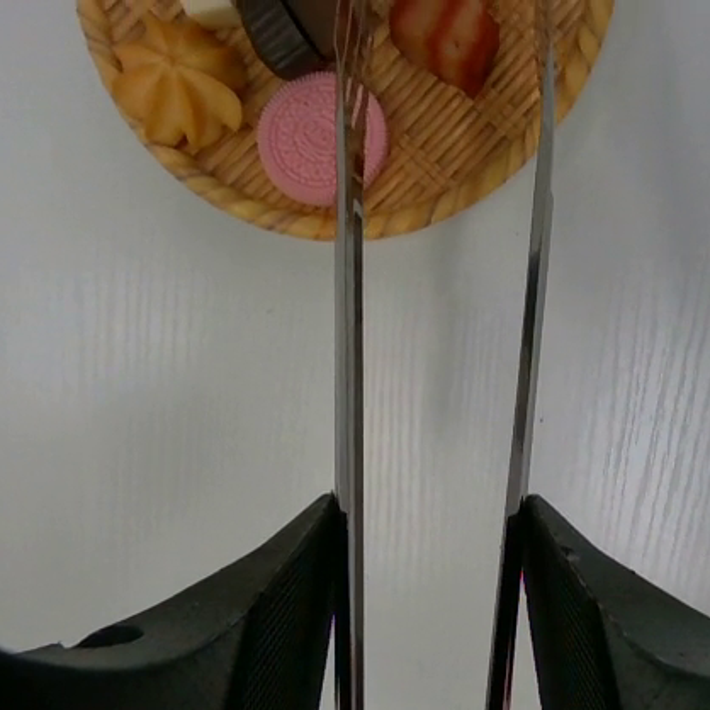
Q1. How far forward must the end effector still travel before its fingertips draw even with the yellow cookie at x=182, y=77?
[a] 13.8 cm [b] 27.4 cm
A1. a

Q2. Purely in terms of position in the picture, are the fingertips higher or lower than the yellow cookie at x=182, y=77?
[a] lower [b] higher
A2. a

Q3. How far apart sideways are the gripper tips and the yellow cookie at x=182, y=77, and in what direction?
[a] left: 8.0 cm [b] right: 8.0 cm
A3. a

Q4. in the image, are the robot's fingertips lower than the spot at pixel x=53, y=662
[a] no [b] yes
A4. a

